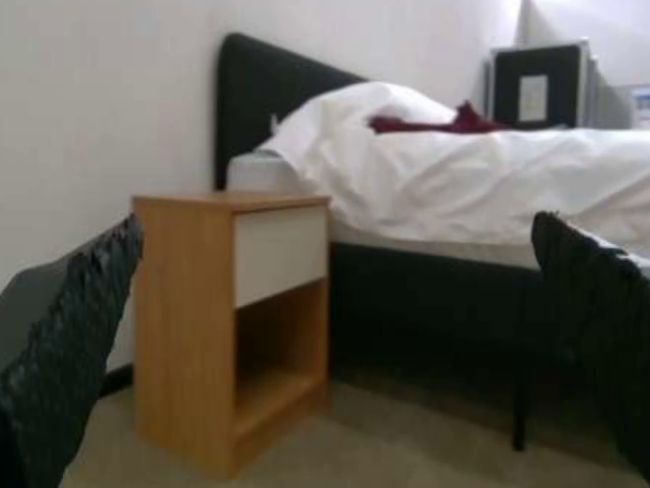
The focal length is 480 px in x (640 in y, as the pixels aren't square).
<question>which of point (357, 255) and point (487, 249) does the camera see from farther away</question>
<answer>point (357, 255)</answer>
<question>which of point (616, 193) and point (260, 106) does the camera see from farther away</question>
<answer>point (260, 106)</answer>
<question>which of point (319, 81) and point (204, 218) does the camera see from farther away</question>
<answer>point (319, 81)</answer>
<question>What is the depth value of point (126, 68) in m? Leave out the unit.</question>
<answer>1.30</answer>
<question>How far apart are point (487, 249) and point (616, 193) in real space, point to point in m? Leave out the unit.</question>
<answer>0.27</answer>
